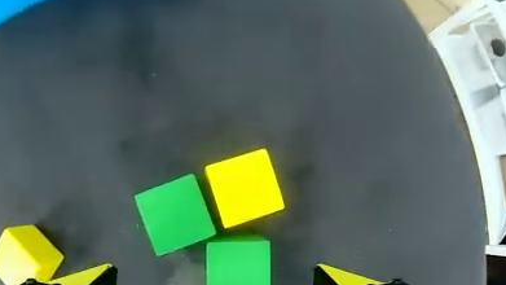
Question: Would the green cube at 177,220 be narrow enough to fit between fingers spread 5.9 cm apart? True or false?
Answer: true

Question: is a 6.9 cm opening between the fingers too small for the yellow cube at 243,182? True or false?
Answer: false

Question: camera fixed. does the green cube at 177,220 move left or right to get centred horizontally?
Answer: right

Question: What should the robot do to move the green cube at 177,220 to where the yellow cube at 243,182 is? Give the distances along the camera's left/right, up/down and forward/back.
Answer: right: 2.9 cm, up: 1.7 cm, forward: 0.2 cm

